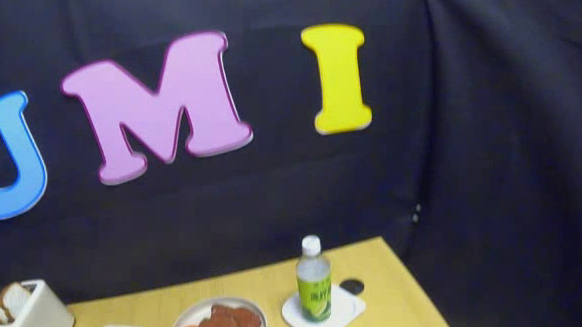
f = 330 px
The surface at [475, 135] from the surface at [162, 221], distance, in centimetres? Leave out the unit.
88.2

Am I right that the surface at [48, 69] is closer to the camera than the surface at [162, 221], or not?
Yes.

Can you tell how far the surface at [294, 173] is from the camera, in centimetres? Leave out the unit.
83.1

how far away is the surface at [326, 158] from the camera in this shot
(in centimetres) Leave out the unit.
84.8

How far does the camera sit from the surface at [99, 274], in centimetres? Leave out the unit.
73.4

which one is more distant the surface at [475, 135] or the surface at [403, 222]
surface at [403, 222]

